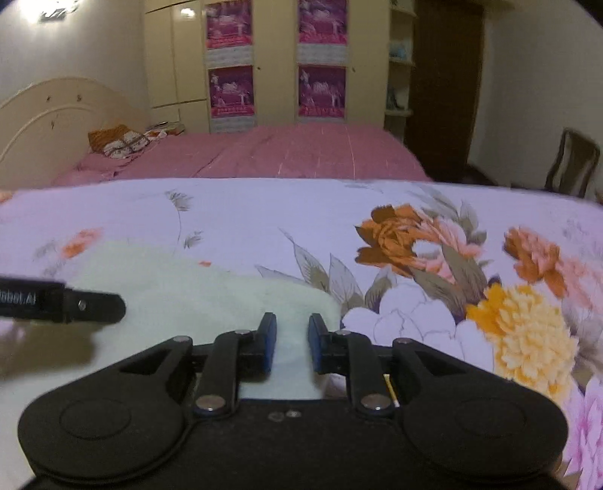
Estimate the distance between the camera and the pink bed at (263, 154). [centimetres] 123
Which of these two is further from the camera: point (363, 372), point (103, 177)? point (103, 177)
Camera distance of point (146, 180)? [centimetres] 38
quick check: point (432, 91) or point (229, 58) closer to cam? point (229, 58)
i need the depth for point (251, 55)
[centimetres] 186
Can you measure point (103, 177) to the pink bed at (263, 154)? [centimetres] 90
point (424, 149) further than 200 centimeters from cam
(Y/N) Y
